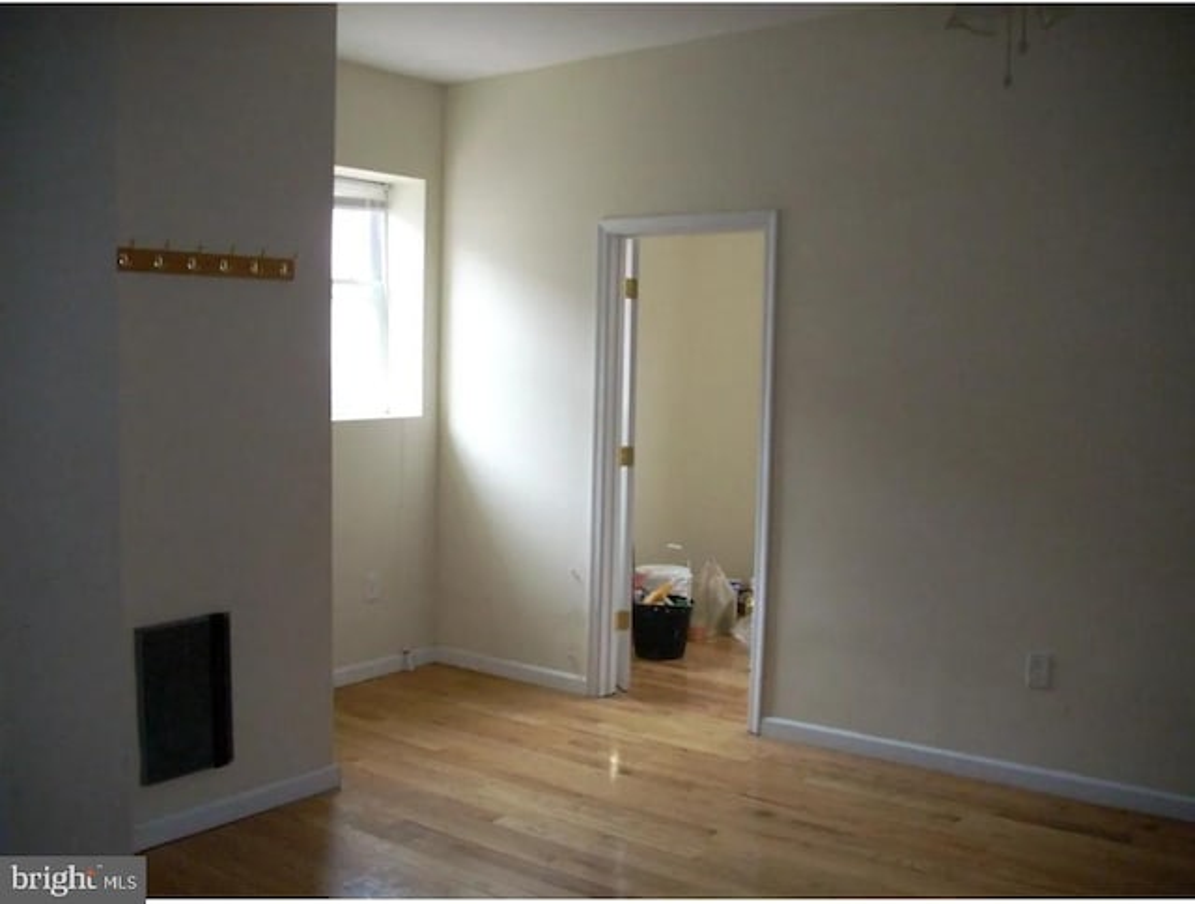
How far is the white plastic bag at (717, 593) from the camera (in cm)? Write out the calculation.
Endpoints: (711, 559), (711, 636)
Real size ≈ 39.4 cm
Apparent size = 636 - 559 = 77 px
Focal length ≈ 1230 px
Distance = focal length * real size / apparent size = 1230 * 39.4 / 77 = 629.4 cm
